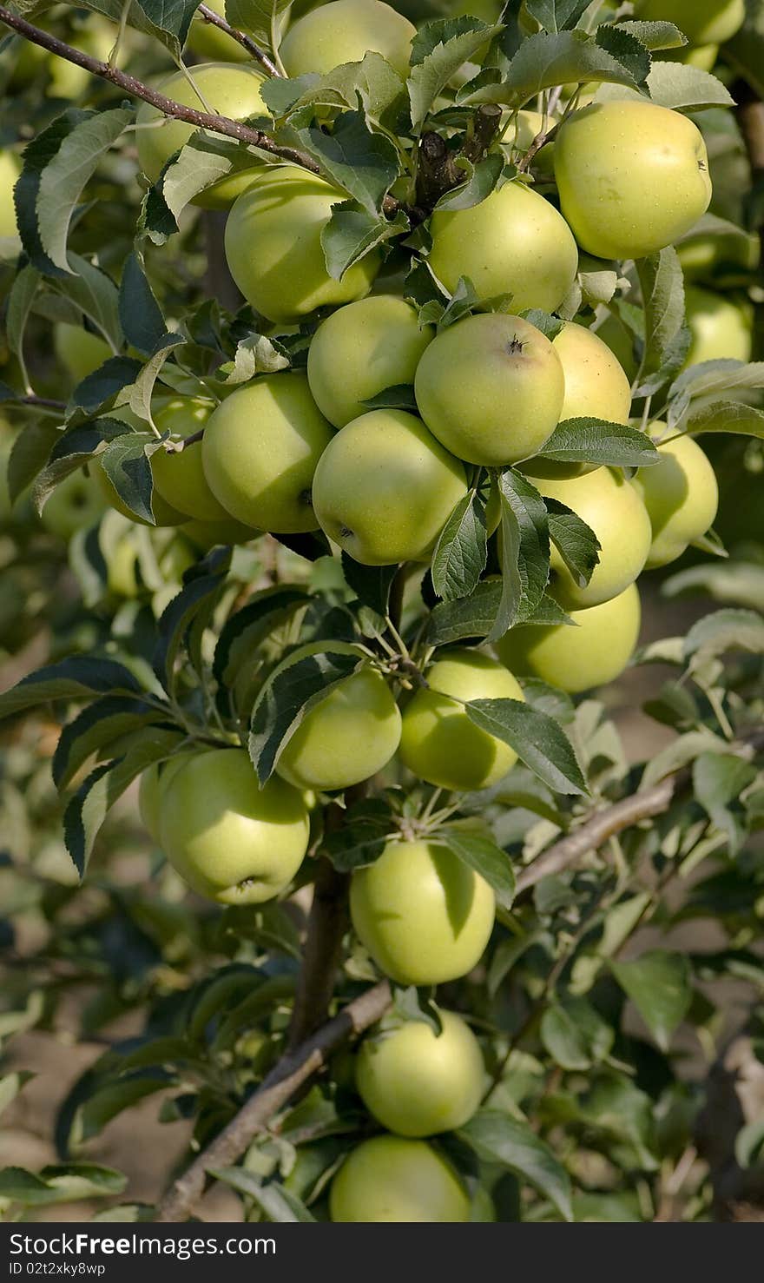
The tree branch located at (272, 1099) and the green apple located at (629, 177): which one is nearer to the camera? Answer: The green apple is nearer the lens.
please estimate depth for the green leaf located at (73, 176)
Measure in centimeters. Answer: Close to 82cm.
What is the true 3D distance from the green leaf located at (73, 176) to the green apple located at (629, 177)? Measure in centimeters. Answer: 25cm
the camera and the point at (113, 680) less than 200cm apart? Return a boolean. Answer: true
